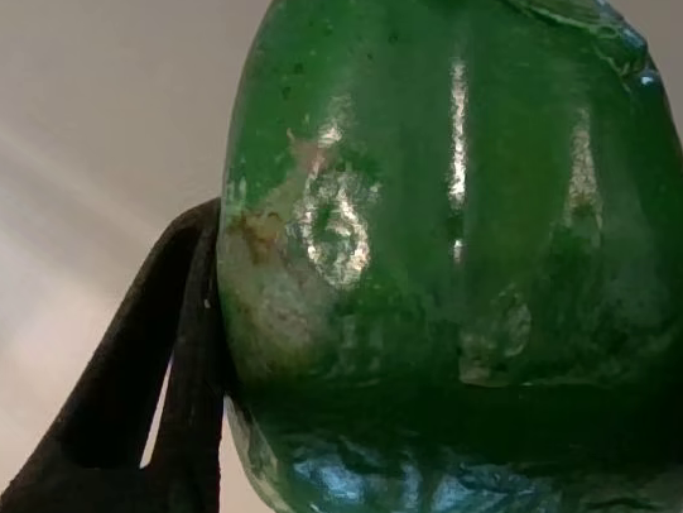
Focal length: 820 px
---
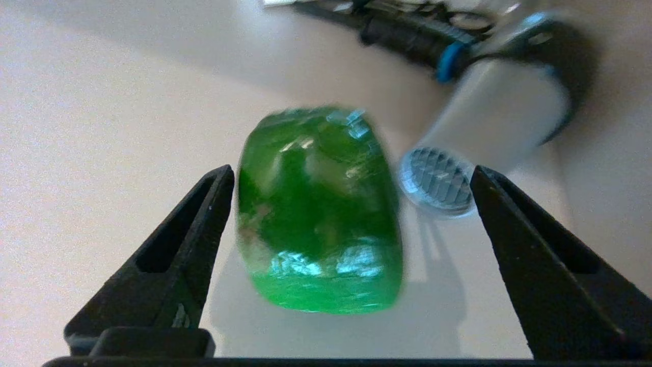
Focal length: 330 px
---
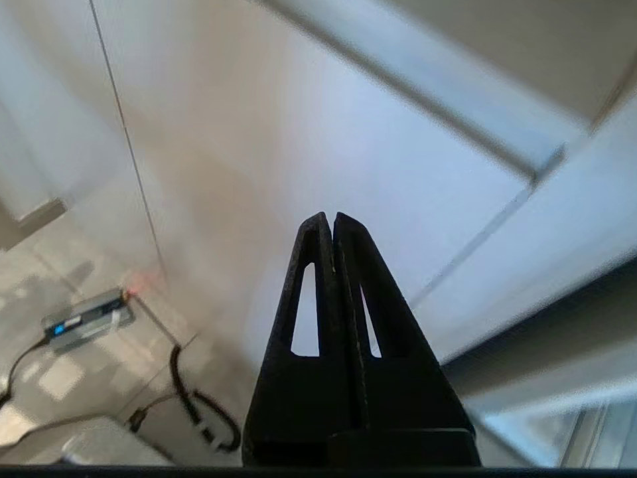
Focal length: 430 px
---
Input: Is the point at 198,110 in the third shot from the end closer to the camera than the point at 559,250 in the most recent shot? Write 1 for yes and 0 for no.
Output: 1
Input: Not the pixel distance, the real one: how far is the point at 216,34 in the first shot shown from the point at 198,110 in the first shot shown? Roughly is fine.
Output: 3 centimeters.
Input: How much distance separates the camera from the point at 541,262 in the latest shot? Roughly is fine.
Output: 39 centimeters.
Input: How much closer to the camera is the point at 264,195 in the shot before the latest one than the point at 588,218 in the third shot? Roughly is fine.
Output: 21 centimeters.
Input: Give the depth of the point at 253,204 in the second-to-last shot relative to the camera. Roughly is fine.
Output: 11 centimeters.
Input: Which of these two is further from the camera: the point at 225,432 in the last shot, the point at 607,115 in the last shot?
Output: The point at 225,432 in the last shot.
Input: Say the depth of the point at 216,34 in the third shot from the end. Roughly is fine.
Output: 27 centimeters.
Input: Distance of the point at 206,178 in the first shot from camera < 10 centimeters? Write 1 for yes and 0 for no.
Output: 0
